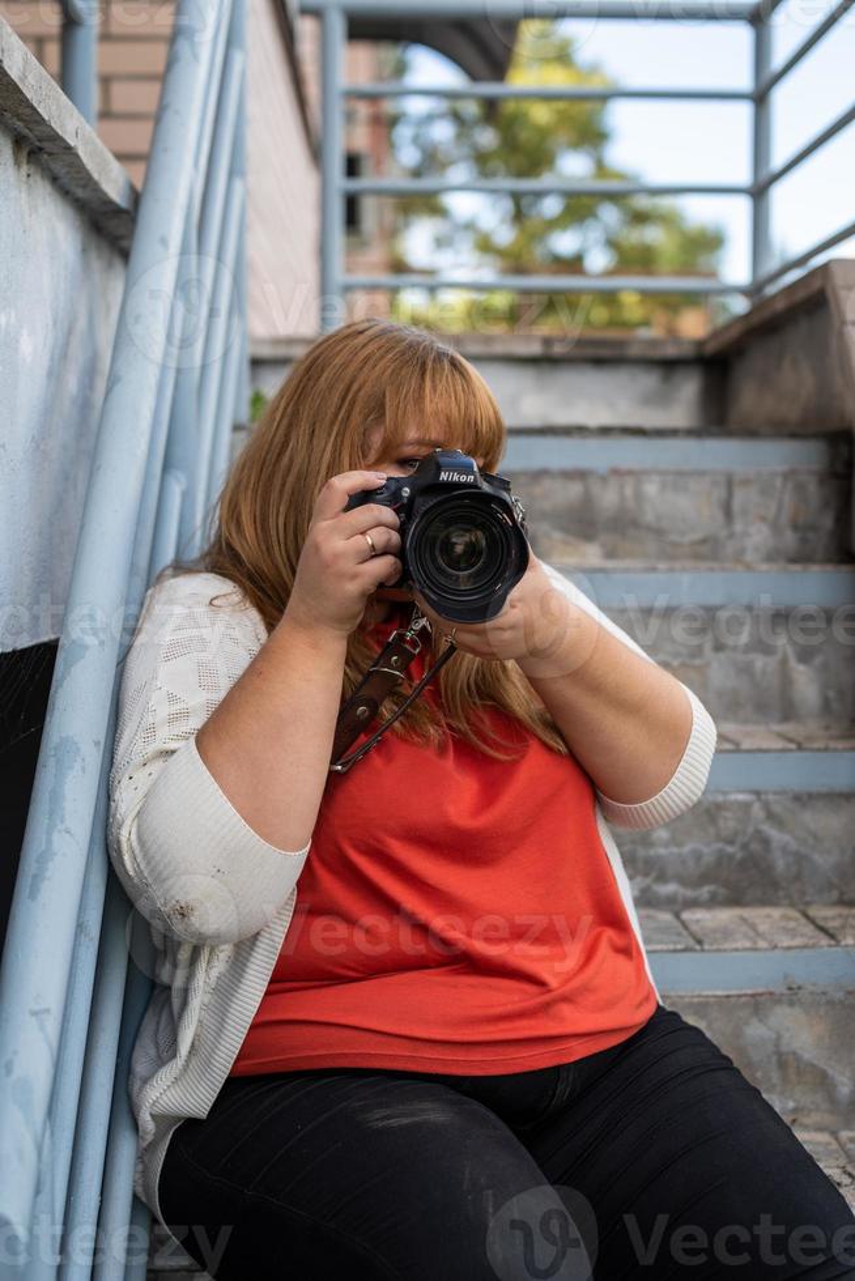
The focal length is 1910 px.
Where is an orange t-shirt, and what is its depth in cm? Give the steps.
Position in the image: (451, 918)
Opposite edges: (235, 1075), (592, 800)
Span in pixels = sqrt((592 - 235)^2 + (1075 - 800)^2) = 451 px
Real span ≈ 36.7 cm
Distance from the camera = focal length * real span / span in pixels = 1910 * 36.7 / 451 = 155.4 cm
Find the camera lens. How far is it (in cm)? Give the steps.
Position in the image: (463, 547)
Opposite edges: (447, 599), (479, 497)
Span in pixels = sqrt((479 - 447)^2 + (599 - 497)^2) = 107 px
Real span ≈ 8.4 cm
Distance from the camera = focal length * real span / span in pixels = 1910 * 8.4 / 107 = 149.9 cm
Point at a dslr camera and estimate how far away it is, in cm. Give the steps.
Position in the image: (456, 535)
Opposite edges: (419, 464), (498, 612)
Span in pixels = sqrt((498 - 419)^2 + (612 - 464)^2) = 168 px
Real span ≈ 13.2 cm
Distance from the camera = focal length * real span / span in pixels = 1910 * 13.2 / 168 = 150.1 cm
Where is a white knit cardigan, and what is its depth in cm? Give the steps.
Position in the image: (228, 863)
Opposite edges: (139, 1192), (547, 565)
Span in pixels = sqrt((547 - 139)^2 + (1192 - 565)^2) = 748 px
Real span ≈ 60.1 cm
Distance from the camera = focal length * real span / span in pixels = 1910 * 60.1 / 748 = 153.5 cm
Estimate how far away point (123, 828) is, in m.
1.494
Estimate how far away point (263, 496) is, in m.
1.677
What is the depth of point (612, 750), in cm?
162.9
